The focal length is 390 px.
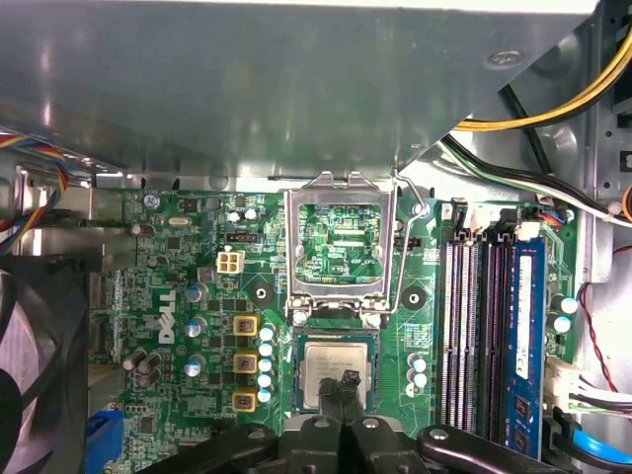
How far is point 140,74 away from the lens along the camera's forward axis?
7.6 centimetres

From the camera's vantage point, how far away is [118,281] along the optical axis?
0.194 meters

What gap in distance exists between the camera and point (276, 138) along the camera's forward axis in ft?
0.401

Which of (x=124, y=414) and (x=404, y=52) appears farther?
(x=124, y=414)

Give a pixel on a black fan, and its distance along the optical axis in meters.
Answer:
(30, 376), 0.123 meters

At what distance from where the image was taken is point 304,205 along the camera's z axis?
19.4cm

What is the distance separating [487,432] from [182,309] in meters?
0.160

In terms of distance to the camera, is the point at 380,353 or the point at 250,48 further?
the point at 380,353

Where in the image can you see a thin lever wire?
(403, 257)

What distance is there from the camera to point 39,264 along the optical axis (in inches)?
4.79

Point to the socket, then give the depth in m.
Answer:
(335,335), 0.190 m

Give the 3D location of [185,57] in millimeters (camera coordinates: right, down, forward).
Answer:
(-23, -33, 68)

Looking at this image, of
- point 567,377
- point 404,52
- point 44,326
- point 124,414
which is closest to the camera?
point 404,52

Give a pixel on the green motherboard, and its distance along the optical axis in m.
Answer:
(177, 257), 0.193 m

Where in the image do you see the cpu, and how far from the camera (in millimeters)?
(321, 367), 186 millimeters

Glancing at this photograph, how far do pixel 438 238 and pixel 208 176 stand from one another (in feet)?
0.392

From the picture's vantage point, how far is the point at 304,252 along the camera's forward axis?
7.58 inches

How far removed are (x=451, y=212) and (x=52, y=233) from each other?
0.180m

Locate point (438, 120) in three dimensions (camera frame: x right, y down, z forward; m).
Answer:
(0.031, -0.031, 0.099)

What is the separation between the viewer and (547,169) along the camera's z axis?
19.7cm

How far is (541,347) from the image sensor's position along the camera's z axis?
16.0cm

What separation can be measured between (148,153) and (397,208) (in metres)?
0.114
